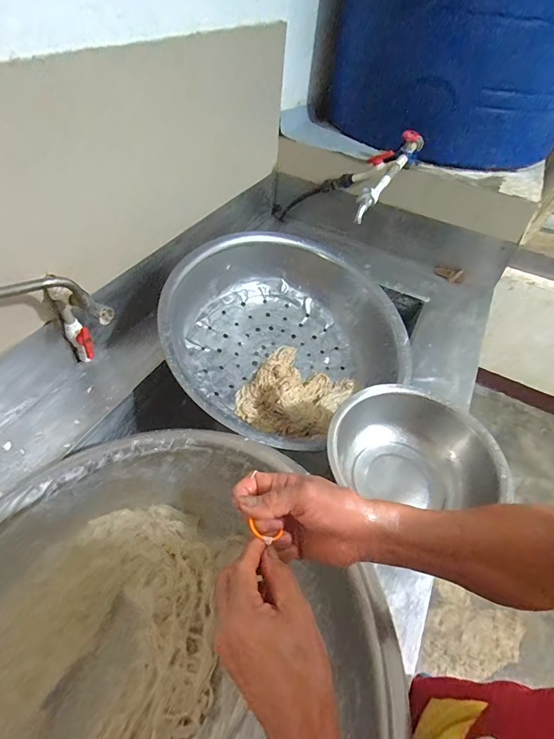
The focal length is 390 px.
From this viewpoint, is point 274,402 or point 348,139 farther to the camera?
point 348,139

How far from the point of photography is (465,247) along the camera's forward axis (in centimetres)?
135.2

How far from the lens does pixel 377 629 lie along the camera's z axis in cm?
44.7

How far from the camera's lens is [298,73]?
1.341 m

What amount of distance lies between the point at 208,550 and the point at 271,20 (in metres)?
1.386

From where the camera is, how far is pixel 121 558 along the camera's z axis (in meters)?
0.707

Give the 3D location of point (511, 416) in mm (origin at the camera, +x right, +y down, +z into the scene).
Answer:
(1293, 257, 2138)

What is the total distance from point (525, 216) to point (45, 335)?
1408mm

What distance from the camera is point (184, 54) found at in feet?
2.916

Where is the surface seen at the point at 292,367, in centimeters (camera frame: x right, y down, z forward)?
(4.7, -0.7, 112.8)

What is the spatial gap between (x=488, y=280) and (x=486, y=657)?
1.293 meters

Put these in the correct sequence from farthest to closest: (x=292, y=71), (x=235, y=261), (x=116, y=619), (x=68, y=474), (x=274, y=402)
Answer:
(x=292, y=71) > (x=235, y=261) > (x=274, y=402) > (x=68, y=474) > (x=116, y=619)

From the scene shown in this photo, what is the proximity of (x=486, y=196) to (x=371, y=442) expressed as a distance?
36.56 inches

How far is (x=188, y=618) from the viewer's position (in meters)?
0.637

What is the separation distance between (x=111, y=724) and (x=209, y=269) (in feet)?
3.190

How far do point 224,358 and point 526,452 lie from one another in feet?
5.657

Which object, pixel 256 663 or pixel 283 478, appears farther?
pixel 283 478

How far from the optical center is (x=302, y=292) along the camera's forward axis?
1239 mm

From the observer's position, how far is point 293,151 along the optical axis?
132.9 centimetres

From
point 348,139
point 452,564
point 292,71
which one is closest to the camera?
point 452,564

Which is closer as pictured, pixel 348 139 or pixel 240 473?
pixel 240 473

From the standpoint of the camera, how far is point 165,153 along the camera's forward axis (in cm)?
115.6

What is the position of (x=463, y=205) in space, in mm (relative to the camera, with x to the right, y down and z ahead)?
(615, -541, 1276)
